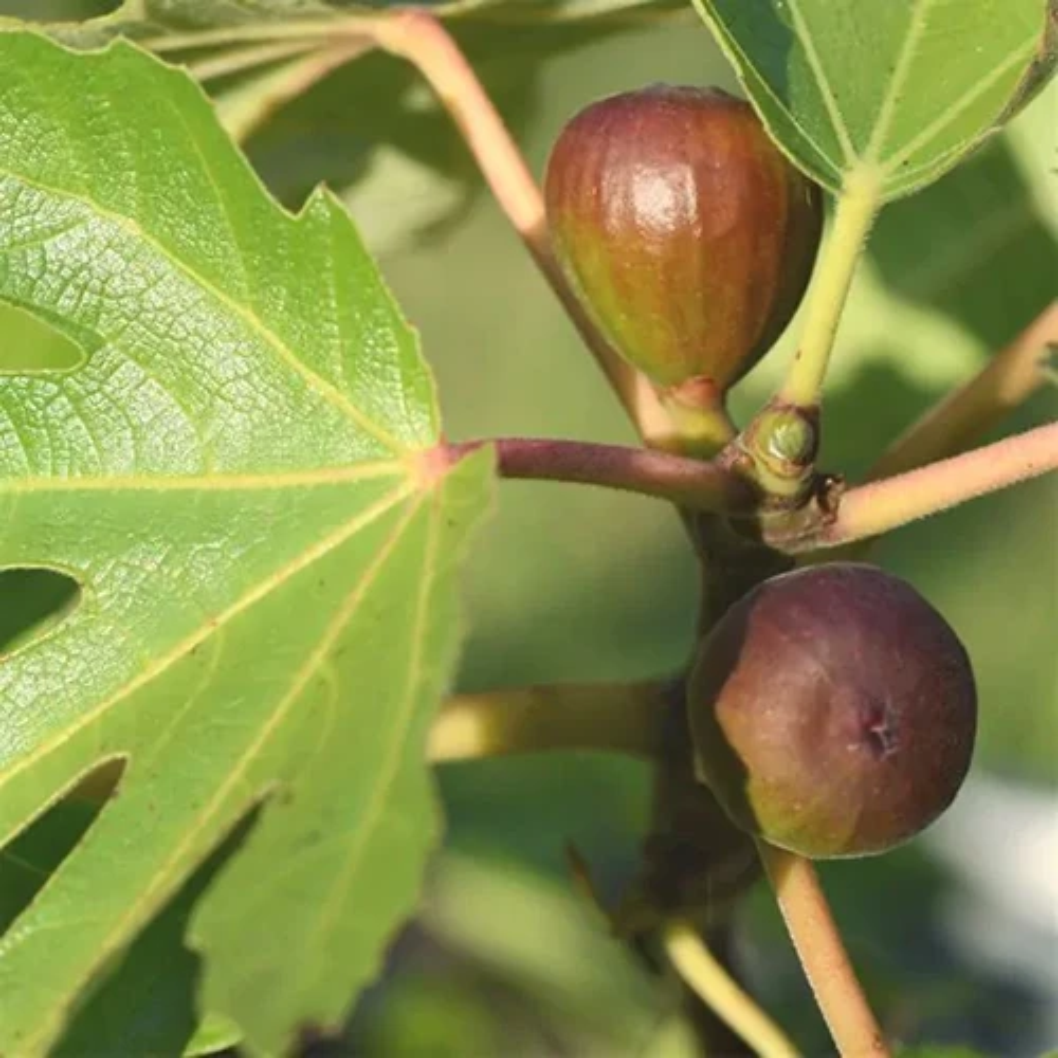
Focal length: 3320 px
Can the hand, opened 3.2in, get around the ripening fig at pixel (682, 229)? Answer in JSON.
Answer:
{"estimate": true}
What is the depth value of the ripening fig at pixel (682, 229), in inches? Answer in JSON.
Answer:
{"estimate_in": 18.7}
